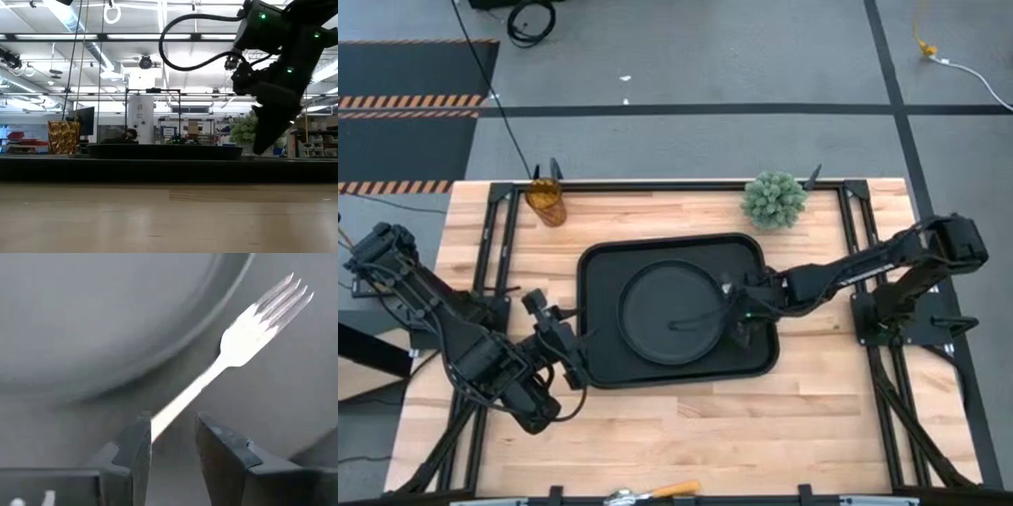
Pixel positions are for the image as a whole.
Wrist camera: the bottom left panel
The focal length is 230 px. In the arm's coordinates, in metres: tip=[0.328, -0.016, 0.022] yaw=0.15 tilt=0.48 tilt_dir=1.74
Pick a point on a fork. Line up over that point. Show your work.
Fork: at (261, 320)
Where the gripper would land: (171, 416)
Gap right in the picture ≈ 0.059 m
Gap up in the picture ≈ 0.063 m
Picture right, in the arm's axes = (cos(yaw), sin(yaw)) = (cos(0.15), sin(0.15)) = (0.989, 0.149)
Picture up, in the arm's axes = (-sin(yaw), cos(yaw)) = (-0.149, 0.989)
Move = gap right × picture right + gap up × picture up = 0.059 × (0.989, 0.149) + 0.063 × (-0.149, 0.989) = (0.049, 0.071) m
Goal = tip + move = (0.328, -0.016) + (0.049, 0.071) = (0.377, 0.055) m
Distance to move = √(0.049² + 0.071²) = 0.086 m
Lined up before moving (within 0.02 m)? 0.086 ≥ 0.02, so no
